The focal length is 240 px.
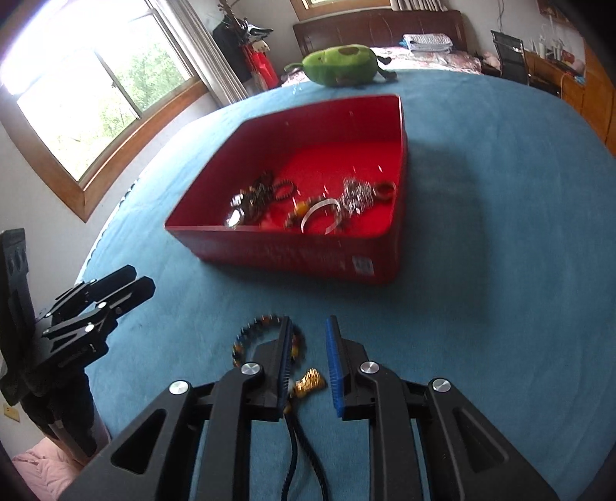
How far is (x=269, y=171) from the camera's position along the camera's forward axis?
33.0 centimetres

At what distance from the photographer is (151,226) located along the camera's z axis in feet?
1.310

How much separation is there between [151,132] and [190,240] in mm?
1643

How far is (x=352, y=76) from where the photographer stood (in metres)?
0.405

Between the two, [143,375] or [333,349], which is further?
[143,375]

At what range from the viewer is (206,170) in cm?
28.6

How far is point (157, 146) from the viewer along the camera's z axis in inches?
50.40

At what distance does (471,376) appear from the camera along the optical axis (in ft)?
0.421

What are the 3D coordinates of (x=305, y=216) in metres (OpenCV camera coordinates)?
(-0.002, -0.050, 0.252)

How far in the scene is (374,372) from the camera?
7.3 centimetres

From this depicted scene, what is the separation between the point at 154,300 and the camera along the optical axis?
28.2 centimetres

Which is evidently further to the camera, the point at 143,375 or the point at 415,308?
the point at 143,375

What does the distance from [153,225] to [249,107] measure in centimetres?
46.0

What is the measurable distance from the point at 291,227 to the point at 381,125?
0.189 meters

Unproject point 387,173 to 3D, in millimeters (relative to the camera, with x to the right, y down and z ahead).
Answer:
(95, -105, 253)

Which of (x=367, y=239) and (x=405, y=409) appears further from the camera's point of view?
(x=367, y=239)

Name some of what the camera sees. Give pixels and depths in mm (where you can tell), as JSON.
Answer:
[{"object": "beaded bracelet", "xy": [246, 335]}, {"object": "red box", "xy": [293, 251], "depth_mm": 184}, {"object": "blue table", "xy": [481, 308], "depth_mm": 149}]

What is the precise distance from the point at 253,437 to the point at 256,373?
0.464 ft
